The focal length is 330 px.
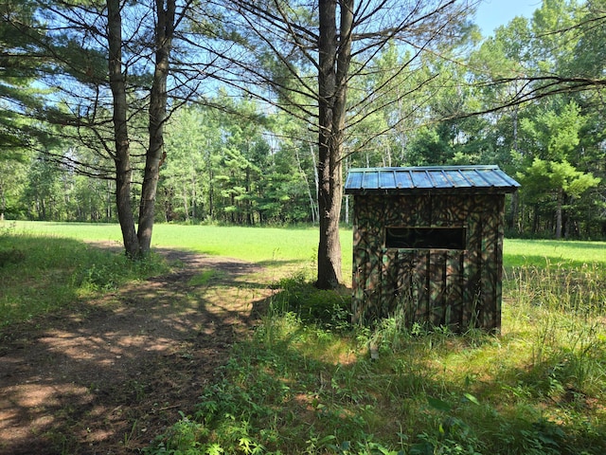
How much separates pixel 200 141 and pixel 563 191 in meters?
43.2

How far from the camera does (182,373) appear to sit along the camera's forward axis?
345 centimetres

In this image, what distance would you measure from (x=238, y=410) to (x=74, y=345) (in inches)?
108

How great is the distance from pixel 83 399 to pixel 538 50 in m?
35.3

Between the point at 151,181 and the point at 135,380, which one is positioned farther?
the point at 151,181

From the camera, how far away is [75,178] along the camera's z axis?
5475 centimetres

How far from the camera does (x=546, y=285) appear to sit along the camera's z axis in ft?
19.1

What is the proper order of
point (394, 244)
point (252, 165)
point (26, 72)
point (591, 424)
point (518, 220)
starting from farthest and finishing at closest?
point (252, 165) > point (518, 220) > point (26, 72) > point (394, 244) > point (591, 424)

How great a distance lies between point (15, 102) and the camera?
26.3ft

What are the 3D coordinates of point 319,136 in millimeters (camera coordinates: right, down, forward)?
(284, -1551, 5590)

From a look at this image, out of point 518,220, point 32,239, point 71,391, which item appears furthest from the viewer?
point 518,220

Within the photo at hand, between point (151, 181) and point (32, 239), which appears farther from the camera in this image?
point (32, 239)

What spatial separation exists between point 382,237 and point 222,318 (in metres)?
2.91

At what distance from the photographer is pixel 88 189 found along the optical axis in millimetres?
52188

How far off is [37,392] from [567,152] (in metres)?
29.1

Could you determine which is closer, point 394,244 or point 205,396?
point 205,396

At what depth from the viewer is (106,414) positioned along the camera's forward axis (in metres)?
2.75

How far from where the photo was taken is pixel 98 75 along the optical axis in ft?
21.8

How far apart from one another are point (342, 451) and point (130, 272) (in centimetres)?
696

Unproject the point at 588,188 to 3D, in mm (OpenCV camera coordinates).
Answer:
(19738, -2717, 22531)

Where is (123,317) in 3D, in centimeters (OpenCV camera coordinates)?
(-285, 142, 518)

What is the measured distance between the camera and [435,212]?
423cm

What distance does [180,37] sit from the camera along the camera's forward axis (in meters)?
7.19
